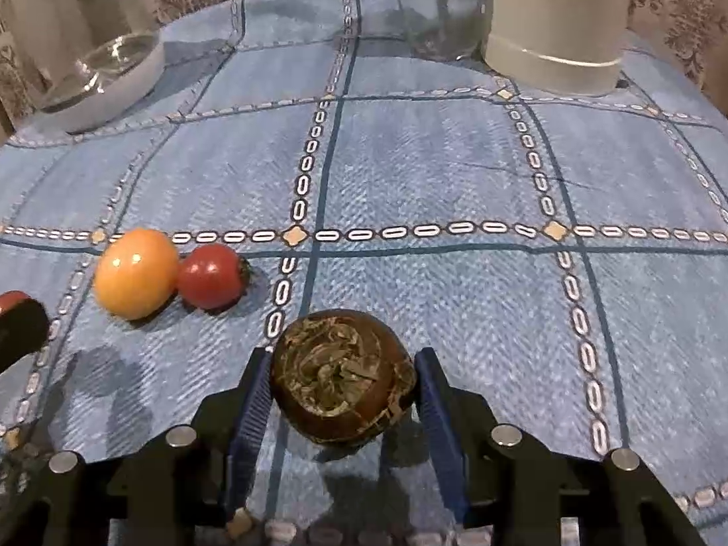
Operator: Turned a quarter turn counterclockwise, would the orange-yellow fruit located at x=136, y=275 sit above the brown wrinkled fruit located at x=342, y=374 in the picture?
Robot: No
Operator: To drag a cursor across this photo from the orange-yellow fruit located at x=136, y=275 to the brown wrinkled fruit located at x=342, y=374, which way would you move the mouse, right or left?
Robot: Right
Operator: If y counts upward from the bottom of the image, does min(y of the brown wrinkled fruit located at x=342, y=374, y of the orange-yellow fruit located at x=136, y=275) equal the y of the brown wrinkled fruit located at x=342, y=374?
Robot: Yes
